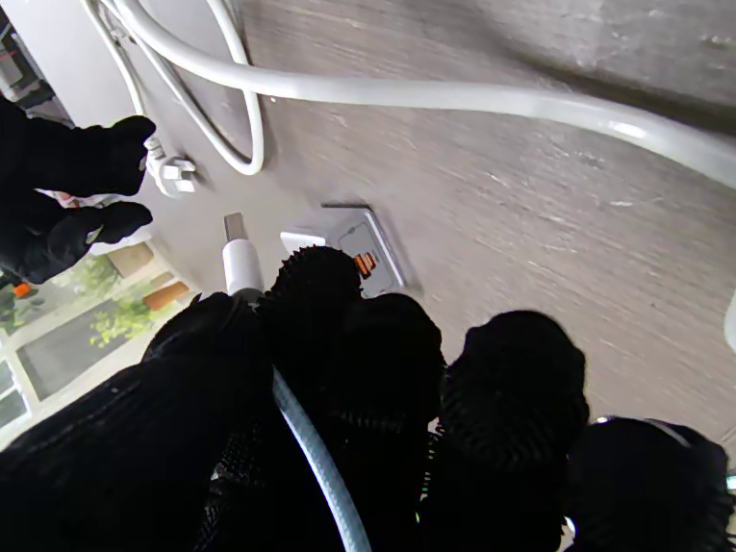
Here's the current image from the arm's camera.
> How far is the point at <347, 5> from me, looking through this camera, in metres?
About 0.178 m.
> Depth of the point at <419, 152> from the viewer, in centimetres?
The point at <419, 152> sits about 19.2 cm away.
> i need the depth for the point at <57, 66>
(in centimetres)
I'd say 58.4 cm.
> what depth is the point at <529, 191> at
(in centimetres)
The camera is 16.2 cm from the point at <529, 191>.
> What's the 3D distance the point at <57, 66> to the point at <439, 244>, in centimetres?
Around 57.1 cm.
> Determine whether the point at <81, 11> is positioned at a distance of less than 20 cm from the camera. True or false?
False
